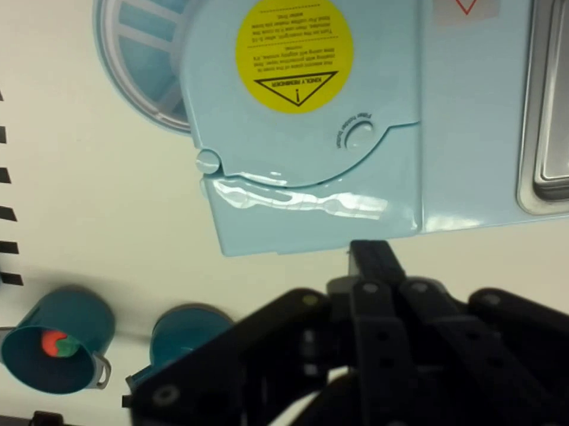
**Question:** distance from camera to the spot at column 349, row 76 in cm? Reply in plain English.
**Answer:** Maybe 24.2 centimetres.

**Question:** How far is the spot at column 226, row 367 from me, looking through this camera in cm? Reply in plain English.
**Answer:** It's roughly 9.4 centimetres from the lens.

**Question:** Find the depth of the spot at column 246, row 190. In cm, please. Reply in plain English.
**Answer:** That's 27.7 centimetres.

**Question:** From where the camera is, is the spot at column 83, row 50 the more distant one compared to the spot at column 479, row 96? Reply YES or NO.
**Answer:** YES

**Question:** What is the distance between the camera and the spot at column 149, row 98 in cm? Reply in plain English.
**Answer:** Around 27.5 centimetres.

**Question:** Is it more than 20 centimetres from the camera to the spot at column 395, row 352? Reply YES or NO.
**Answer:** NO

